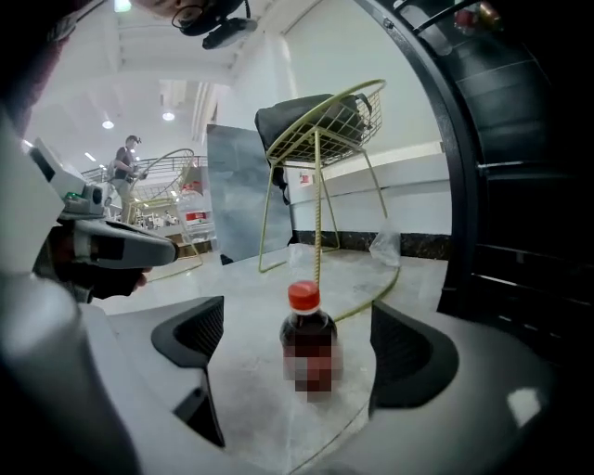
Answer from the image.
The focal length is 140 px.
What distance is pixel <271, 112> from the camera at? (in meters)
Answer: It's about 0.364 meters away.
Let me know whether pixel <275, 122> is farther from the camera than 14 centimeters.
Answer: yes
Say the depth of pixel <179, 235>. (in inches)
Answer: It's about 47.9 inches away.
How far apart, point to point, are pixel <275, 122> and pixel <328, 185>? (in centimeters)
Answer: 47.0 centimeters or so.
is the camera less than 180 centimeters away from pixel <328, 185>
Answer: yes
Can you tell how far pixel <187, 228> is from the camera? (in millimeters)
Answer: 1007 millimeters, roughly.
